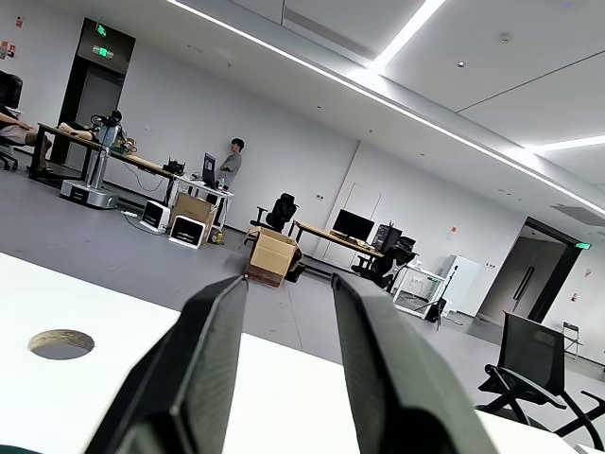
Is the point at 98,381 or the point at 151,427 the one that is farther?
the point at 98,381

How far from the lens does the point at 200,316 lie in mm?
70

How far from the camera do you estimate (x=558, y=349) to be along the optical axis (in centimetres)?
130.9

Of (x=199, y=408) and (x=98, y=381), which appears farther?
(x=98, y=381)

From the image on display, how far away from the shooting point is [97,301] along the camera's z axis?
1.284 ft

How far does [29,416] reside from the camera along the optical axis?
22.3 centimetres

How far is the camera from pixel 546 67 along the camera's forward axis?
2.162m

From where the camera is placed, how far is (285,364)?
1.372 ft

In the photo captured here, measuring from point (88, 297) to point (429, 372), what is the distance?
1.509 ft

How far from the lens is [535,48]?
2.051 metres

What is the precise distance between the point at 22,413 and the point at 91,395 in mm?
51

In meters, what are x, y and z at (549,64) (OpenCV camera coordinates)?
(1.888, -1.389, 2.127)

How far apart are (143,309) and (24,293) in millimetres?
135

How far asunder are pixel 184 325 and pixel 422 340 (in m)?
0.055

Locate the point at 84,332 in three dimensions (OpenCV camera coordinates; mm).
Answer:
(-248, 96, 331)

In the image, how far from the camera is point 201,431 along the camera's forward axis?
0.060 m

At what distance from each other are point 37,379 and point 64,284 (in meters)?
0.185

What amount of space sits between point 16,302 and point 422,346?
449 millimetres

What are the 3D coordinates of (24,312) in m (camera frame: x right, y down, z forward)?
(-0.311, 0.072, 0.321)

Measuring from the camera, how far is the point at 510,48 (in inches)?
84.10
